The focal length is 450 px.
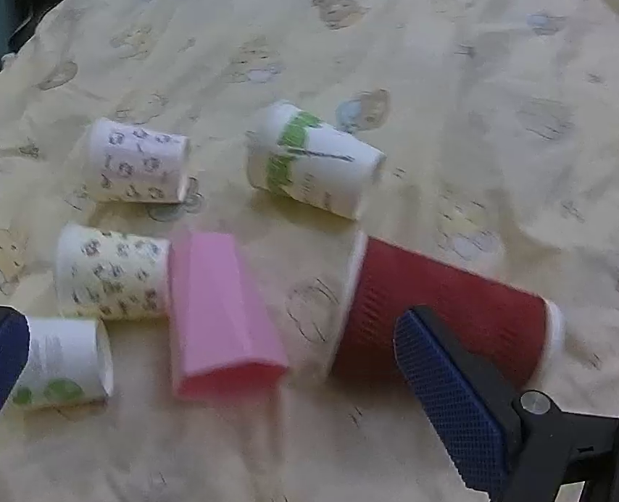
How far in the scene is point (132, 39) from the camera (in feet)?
1.469

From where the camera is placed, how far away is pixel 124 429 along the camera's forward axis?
25.2 cm

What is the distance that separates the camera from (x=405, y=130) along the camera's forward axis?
351 millimetres

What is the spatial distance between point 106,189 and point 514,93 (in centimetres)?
35.9

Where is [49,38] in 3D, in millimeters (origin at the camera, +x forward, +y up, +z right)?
(446, 266, -322)

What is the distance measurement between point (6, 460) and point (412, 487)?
0.253m

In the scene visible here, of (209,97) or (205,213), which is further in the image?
(209,97)

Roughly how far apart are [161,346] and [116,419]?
59 millimetres

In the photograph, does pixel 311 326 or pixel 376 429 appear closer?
pixel 376 429

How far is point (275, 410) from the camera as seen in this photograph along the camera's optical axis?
257 mm

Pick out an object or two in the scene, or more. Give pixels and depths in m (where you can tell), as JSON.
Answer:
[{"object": "red cup", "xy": [440, 318]}, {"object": "pink cup", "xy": [222, 318], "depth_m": 0.239}]

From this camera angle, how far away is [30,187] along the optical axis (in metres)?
0.351

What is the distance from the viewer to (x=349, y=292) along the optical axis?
0.217 meters

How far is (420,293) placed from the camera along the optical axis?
0.222 metres

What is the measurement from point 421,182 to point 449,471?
202 mm

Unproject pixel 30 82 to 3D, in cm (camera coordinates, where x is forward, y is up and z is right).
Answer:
(39.9, 18.4, -30.7)

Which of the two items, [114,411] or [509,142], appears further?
[509,142]

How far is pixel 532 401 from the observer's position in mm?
79
